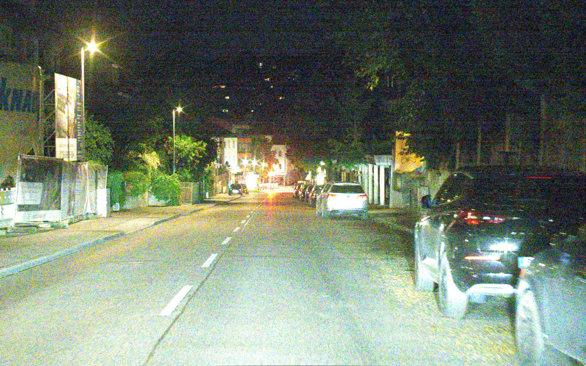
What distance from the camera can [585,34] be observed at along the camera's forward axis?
1829 cm

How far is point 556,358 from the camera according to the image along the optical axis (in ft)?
24.3

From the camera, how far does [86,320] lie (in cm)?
1104

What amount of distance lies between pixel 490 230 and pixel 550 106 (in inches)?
593

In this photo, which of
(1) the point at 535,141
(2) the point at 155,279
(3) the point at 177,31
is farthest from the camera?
(3) the point at 177,31

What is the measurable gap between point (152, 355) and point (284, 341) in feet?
4.42

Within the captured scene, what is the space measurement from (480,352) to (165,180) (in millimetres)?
56673

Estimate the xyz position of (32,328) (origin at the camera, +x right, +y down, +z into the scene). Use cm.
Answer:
(-262, 150, 1057)

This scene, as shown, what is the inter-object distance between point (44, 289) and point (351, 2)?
111 feet

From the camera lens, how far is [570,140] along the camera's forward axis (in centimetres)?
2280

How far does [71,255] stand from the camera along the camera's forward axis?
2050 cm

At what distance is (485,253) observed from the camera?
10171 mm

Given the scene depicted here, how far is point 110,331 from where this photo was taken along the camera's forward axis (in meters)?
10.1

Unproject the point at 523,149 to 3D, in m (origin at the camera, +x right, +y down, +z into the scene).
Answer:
(6.09, -0.78, 27.40)

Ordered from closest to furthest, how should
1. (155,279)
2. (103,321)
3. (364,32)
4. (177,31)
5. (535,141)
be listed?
(103,321)
(155,279)
(535,141)
(364,32)
(177,31)

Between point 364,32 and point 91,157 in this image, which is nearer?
point 91,157

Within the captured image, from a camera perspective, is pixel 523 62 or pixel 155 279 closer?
pixel 155 279

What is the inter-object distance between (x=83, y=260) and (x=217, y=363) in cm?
1184

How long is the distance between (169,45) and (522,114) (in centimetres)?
4809

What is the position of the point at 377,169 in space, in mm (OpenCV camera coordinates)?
(5854, -669, 70686)

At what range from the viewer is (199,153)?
69.0 meters

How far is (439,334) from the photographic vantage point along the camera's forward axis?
993 cm

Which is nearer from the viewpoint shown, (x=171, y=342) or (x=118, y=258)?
(x=171, y=342)
